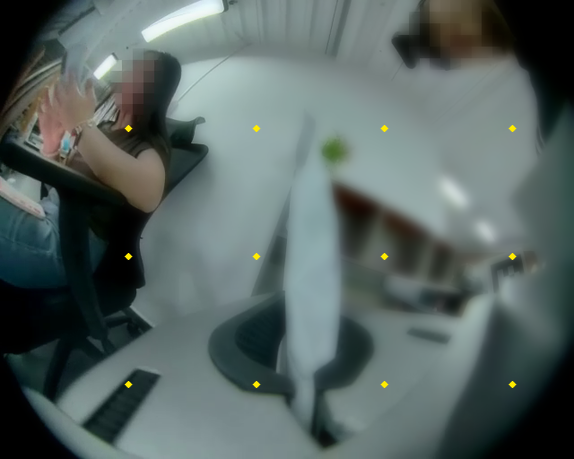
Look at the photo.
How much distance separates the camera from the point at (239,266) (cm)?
48.6
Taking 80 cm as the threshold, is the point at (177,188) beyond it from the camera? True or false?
False
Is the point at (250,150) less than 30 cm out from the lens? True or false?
False
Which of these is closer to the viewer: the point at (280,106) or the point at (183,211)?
point at (183,211)
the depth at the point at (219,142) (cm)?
55.9
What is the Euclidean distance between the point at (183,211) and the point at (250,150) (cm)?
40.6
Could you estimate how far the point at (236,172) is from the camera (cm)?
54.0
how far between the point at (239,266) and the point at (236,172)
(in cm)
39.2
